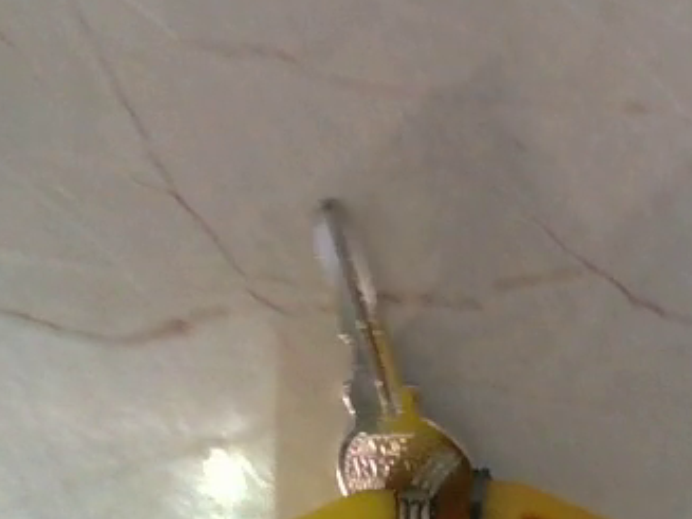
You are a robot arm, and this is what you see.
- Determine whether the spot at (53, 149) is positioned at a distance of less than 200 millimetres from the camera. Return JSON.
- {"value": true}
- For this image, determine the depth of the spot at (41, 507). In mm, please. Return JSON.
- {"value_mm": 104}
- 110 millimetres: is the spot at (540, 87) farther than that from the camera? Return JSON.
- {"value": false}
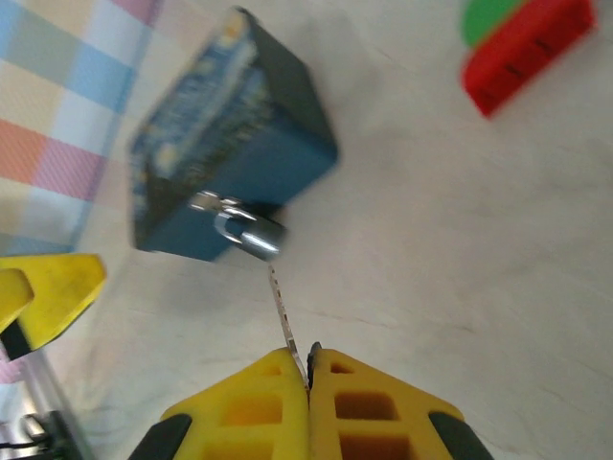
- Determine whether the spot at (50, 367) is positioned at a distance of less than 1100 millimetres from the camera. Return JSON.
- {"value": true}
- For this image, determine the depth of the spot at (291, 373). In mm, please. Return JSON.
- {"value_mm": 78}
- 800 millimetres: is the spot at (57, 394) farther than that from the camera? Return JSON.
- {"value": false}
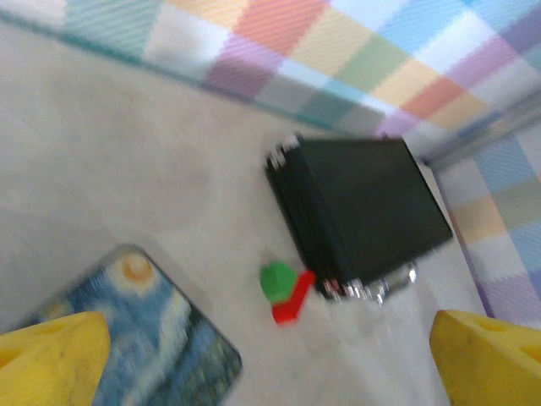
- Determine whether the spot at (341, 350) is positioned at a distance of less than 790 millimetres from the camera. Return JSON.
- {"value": true}
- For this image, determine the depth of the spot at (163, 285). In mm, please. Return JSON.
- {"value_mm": 240}
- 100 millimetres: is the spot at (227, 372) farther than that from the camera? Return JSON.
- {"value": true}
